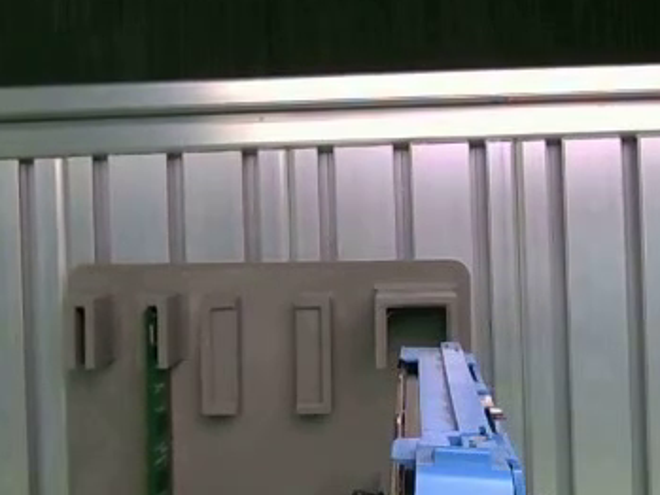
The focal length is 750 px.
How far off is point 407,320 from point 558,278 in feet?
0.274

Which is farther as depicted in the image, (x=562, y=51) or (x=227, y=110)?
(x=562, y=51)

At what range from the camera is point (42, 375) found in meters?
0.413

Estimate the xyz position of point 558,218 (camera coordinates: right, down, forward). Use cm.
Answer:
(12.0, -1.5, 38.3)

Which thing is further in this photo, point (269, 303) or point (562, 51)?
point (562, 51)

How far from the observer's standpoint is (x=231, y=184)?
1.300 ft

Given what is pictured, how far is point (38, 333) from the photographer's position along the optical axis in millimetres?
412

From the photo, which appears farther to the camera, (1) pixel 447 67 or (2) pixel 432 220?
(1) pixel 447 67

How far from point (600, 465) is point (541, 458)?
31 mm

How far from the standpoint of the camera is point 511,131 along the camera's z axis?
1.251 feet

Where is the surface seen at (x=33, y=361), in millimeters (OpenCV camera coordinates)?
(-155, 60, 413)

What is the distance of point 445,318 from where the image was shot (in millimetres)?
368

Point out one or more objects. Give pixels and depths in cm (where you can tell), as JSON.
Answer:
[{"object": "disk", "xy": [452, 446]}, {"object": "holder block", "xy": [273, 390], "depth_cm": 38.8}]

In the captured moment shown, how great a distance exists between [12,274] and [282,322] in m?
0.147

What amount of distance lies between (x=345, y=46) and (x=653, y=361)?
0.946 meters

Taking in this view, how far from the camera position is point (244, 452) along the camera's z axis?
39.2 cm

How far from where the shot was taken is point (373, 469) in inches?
15.16

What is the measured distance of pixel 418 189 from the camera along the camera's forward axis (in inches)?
15.24
